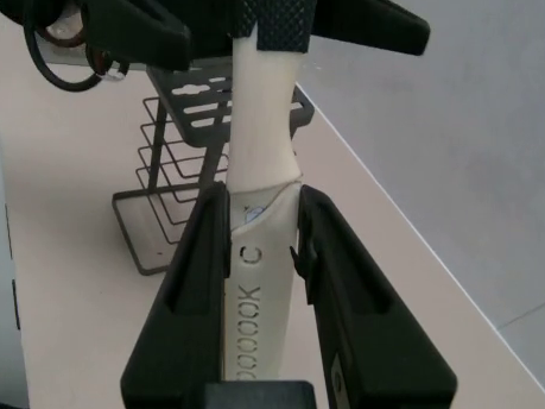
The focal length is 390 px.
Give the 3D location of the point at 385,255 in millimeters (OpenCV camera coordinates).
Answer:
(149, 67, 533)

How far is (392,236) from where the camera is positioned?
0.560m

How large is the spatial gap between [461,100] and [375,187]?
0.608 ft

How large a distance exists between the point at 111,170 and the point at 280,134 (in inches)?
15.96

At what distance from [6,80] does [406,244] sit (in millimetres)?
597

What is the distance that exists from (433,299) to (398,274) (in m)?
0.053

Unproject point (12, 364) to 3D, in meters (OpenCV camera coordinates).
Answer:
(-0.657, 0.404, 0.915)

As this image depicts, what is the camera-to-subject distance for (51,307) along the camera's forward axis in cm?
34.7

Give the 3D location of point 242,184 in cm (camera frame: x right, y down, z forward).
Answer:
(-0.9, -0.6, 11.3)

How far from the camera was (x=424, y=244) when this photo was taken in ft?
1.879

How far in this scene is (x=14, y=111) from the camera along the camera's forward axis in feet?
1.546

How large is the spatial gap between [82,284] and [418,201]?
497 millimetres

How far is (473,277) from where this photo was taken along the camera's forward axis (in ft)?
1.848

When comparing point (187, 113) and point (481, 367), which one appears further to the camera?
point (481, 367)

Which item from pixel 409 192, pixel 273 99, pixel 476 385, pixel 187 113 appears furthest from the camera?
pixel 409 192

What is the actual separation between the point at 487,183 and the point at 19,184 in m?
0.635

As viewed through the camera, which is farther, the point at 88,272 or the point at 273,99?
the point at 88,272

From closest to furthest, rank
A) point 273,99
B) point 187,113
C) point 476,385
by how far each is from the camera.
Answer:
point 273,99, point 187,113, point 476,385

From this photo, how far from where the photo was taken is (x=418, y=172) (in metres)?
0.681

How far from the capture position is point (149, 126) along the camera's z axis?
1.737 feet

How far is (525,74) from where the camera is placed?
0.546 m

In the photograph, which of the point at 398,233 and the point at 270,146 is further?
the point at 398,233

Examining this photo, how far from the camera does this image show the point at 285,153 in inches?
4.45
